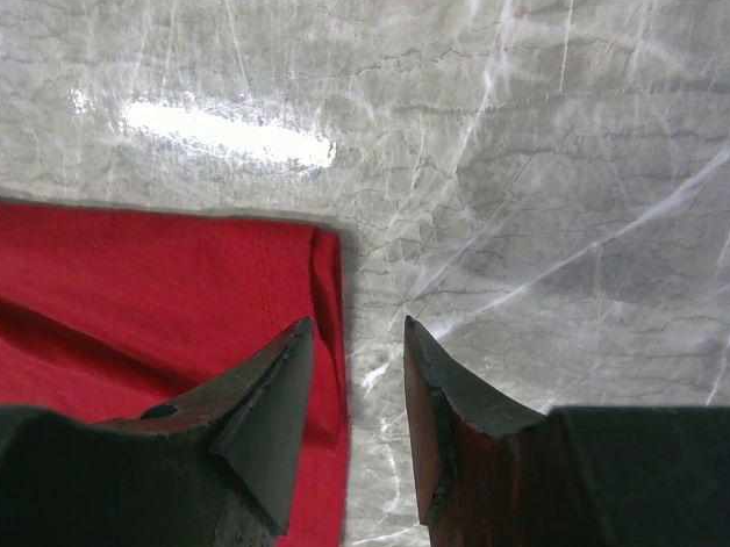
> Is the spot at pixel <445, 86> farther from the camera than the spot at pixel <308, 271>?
Nope.
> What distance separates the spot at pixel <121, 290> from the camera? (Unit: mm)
Around 209 mm.
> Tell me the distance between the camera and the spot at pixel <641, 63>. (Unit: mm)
Around 119 mm.
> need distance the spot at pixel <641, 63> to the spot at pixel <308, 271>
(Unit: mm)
Around 120 mm.
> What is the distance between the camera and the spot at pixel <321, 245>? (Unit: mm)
Around 169 mm.
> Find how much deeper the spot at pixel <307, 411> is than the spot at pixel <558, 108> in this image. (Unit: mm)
Around 93 mm.
